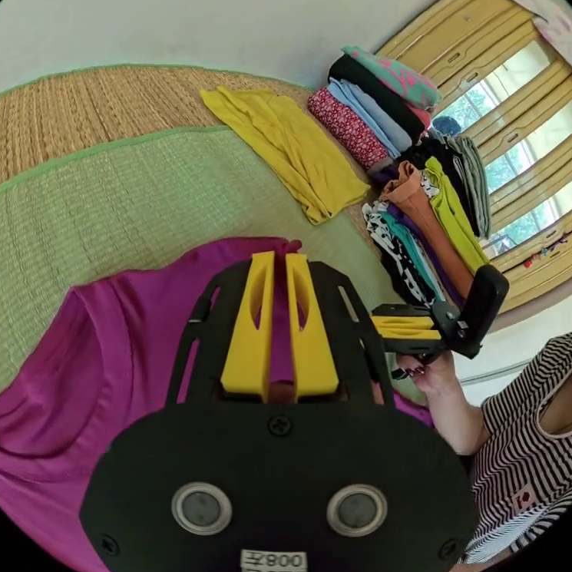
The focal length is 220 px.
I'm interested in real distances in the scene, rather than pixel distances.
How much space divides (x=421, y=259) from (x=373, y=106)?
0.55 m

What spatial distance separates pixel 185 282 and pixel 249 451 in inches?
7.09

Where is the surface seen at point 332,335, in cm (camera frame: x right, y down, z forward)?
(1.7, 1.9, 8.0)

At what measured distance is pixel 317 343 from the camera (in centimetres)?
7.7

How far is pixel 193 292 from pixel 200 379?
15.0cm

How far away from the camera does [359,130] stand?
57.6 cm

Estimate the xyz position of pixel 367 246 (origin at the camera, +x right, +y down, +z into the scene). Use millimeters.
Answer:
(188, -88, 469)

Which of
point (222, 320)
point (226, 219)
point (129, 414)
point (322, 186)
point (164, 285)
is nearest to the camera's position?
point (222, 320)

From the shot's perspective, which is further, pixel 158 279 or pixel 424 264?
pixel 424 264

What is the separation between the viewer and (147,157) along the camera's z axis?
0.22m

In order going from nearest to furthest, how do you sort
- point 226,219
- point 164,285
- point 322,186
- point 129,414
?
point 129,414, point 164,285, point 226,219, point 322,186

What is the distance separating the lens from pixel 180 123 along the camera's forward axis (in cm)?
26.5

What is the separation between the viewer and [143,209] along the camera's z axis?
0.20 m

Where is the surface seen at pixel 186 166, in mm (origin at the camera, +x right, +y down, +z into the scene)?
(-138, -163, 250)

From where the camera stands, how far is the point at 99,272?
16.0 centimetres

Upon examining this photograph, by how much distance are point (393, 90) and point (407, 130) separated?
0.488 ft

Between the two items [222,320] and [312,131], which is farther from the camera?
[312,131]

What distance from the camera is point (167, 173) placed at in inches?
9.10

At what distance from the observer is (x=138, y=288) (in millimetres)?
162

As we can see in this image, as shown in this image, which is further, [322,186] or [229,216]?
[322,186]

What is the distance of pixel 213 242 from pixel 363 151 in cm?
63.6

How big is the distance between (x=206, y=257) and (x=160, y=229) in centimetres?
6.4

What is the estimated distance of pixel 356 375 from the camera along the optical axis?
6.7 cm
